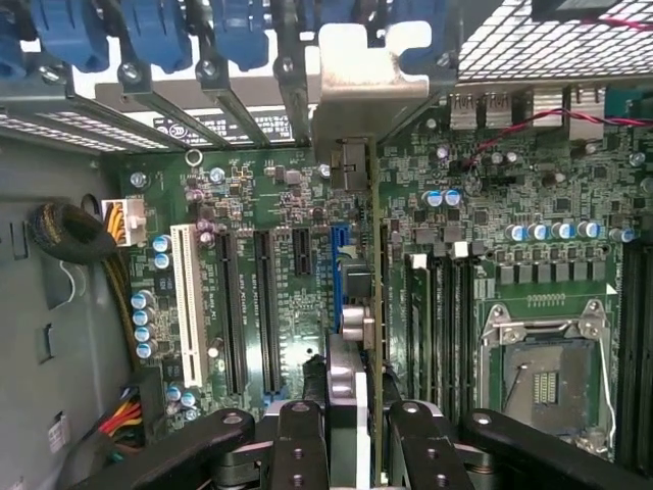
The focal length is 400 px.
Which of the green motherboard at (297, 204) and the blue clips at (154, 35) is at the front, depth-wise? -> the blue clips
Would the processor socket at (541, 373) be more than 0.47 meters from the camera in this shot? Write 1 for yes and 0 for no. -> 0
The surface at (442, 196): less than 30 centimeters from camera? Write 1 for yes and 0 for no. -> 1
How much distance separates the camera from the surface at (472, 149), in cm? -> approx. 21.4 centimeters
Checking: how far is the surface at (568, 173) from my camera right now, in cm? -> approx. 21.8 centimeters
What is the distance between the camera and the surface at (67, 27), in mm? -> approx. 89 millimeters
